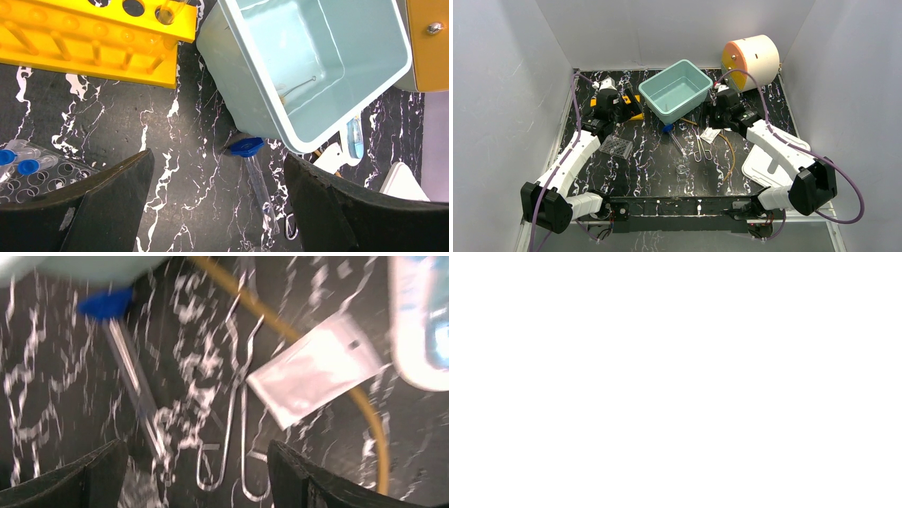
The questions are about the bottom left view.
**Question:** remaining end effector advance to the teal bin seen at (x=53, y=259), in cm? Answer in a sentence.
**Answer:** The fingertips would come level with the teal bin seen at (x=53, y=259) after a forward move of 11.3 cm.

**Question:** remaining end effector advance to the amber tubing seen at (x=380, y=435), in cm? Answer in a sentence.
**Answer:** The fingertips would come level with the amber tubing seen at (x=380, y=435) after a forward move of 6.4 cm.

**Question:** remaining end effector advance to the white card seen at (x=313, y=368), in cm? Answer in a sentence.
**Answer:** The fingertips would come level with the white card seen at (x=313, y=368) after a forward move of 11.0 cm.

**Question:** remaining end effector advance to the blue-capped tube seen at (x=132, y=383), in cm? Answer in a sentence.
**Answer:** The fingertips would come level with the blue-capped tube seen at (x=132, y=383) after a forward move of 14.8 cm.

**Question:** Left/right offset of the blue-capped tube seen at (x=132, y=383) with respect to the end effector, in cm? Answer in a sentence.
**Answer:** The lateral shift required before the jaws line up with the blue-capped tube seen at (x=132, y=383) is 7.4 cm left.

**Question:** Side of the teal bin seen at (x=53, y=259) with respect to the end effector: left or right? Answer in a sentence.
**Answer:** For alignment with the teal bin seen at (x=53, y=259), the direction of travel is left.

